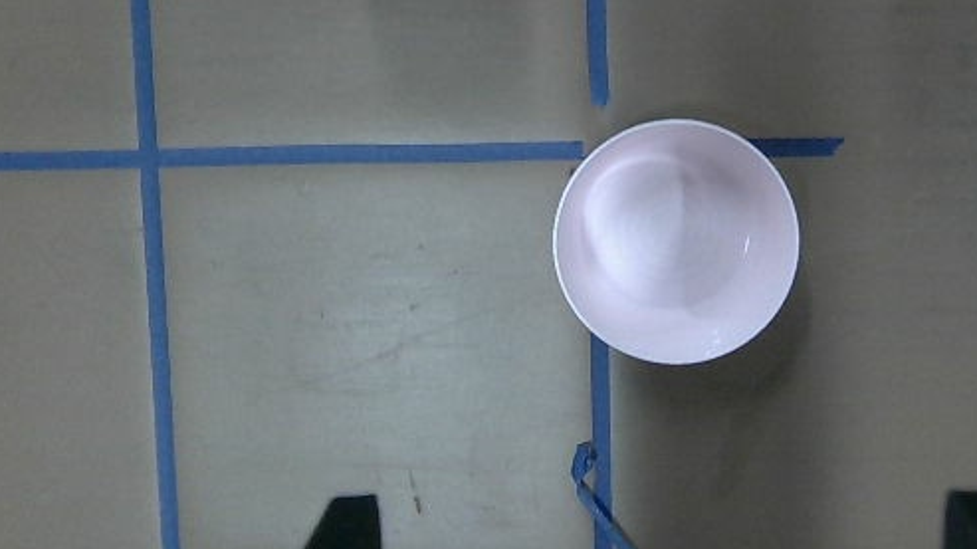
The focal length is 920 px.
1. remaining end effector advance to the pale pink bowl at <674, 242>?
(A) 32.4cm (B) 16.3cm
A
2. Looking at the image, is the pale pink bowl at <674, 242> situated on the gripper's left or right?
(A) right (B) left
A
